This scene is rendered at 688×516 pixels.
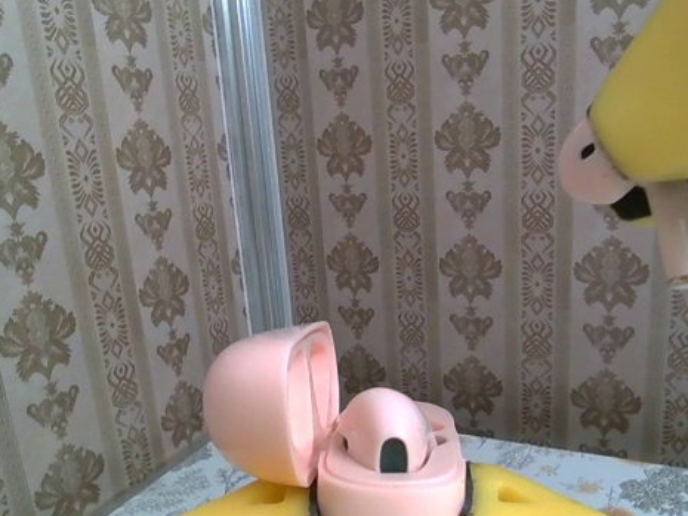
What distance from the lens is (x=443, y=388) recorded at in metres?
0.66

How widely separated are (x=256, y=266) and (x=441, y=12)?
0.35 meters

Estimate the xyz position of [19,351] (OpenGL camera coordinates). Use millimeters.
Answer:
(-257, -74, -467)

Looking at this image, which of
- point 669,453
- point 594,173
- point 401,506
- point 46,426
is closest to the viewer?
point 401,506

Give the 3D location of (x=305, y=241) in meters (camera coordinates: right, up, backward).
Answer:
(-0.046, 0.019, -0.704)

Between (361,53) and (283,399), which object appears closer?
(283,399)

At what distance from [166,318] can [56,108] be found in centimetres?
22.3

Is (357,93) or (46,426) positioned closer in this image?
(46,426)

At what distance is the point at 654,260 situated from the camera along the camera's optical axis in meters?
0.52

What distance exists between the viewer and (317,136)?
0.67 m

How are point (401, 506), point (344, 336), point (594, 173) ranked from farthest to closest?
point (344, 336) → point (594, 173) → point (401, 506)

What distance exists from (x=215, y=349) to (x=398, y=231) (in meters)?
0.25

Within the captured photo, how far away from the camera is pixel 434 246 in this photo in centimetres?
62.6

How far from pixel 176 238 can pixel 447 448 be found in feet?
1.88

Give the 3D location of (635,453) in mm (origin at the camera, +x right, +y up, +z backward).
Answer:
(300, -201, -564)

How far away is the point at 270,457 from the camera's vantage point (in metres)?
0.07

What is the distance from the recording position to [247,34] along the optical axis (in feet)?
2.17

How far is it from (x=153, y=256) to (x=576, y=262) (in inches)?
16.58

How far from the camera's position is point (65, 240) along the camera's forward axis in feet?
1.65

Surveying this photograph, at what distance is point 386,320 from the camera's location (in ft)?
2.21

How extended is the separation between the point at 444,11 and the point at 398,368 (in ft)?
1.28

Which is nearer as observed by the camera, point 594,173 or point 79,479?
point 594,173

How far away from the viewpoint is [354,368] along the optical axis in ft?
2.33
